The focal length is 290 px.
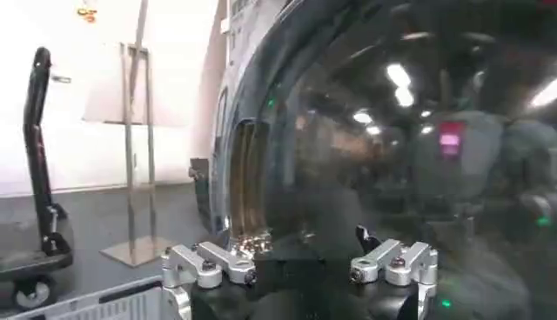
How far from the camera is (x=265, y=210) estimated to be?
40.2 centimetres

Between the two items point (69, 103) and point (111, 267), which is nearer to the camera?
point (111, 267)

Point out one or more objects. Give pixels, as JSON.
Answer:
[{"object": "dark glass", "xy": [409, 148]}]

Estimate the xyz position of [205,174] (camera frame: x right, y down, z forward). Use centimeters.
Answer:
(-43.3, 5.0, 164.3)

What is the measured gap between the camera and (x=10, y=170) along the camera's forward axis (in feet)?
8.14

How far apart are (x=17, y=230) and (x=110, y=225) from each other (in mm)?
741

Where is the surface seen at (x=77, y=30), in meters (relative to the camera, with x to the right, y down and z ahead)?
(-1.923, -1.278, 2.687)

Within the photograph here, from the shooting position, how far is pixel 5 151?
2449 millimetres

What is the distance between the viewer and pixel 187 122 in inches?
65.37

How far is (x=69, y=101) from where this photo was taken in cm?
268.5

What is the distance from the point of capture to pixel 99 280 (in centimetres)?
119.6

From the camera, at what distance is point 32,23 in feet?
8.12

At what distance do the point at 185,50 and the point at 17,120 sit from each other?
6.518ft

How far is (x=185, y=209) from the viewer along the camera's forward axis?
228.3cm

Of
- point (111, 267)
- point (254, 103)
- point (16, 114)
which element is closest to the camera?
point (254, 103)

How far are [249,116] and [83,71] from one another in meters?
3.13

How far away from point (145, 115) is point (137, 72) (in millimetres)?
214

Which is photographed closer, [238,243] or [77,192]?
[238,243]
